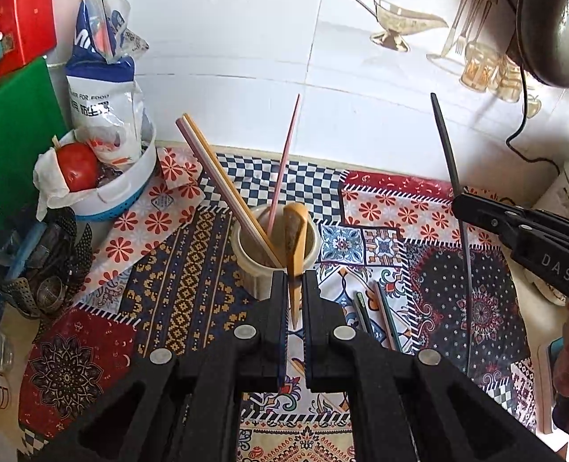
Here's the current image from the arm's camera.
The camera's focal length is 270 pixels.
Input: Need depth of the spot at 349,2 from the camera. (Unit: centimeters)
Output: 23.6
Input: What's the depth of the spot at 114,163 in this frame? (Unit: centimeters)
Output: 30.5
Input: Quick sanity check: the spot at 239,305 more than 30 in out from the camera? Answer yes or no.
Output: no
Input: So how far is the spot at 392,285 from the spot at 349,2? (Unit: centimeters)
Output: 38.8
